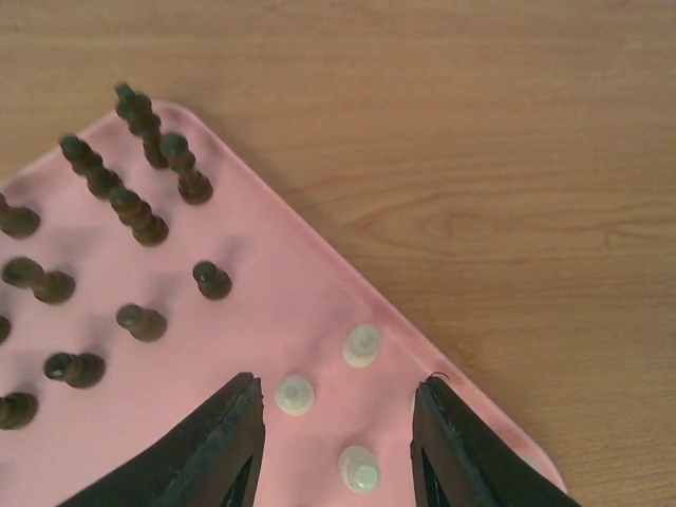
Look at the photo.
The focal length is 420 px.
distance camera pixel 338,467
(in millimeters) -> 182 millimeters
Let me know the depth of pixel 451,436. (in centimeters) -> 6.7 centimeters
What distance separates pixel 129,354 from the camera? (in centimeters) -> 19.6 centimeters
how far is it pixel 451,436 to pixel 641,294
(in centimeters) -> 21.3 centimeters
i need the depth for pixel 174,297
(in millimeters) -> 207 millimeters
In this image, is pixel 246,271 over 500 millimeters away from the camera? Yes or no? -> no
